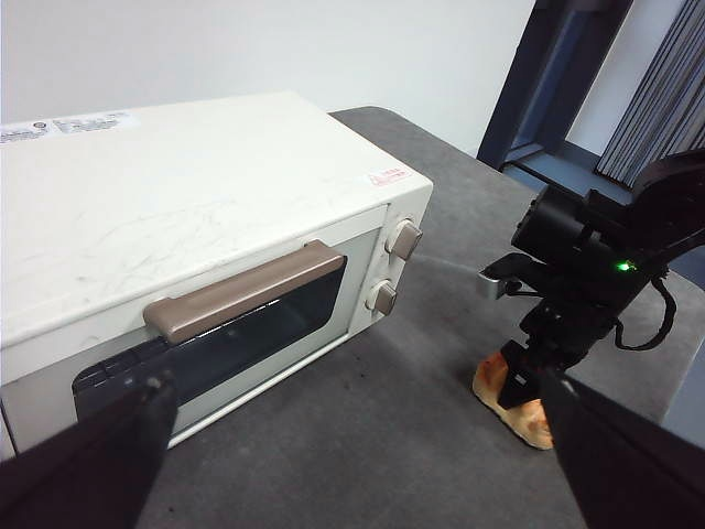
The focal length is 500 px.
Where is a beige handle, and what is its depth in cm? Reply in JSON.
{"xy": [184, 316], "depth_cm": 27.8}
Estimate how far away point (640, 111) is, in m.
3.222
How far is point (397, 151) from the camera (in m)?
1.009
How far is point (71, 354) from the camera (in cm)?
26.3
